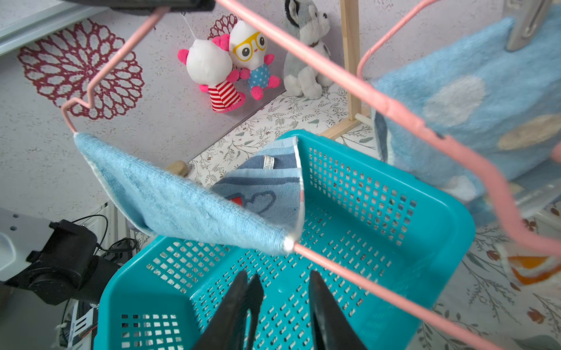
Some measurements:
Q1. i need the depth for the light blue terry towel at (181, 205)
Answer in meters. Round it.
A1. about 0.19 m

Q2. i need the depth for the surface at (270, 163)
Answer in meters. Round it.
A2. about 0.30 m

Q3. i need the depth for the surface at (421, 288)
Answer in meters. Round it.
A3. about 0.15 m

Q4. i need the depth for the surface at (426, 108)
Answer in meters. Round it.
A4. about 0.18 m

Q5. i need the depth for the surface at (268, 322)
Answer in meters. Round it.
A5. about 0.26 m

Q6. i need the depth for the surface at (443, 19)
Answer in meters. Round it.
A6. about 0.41 m

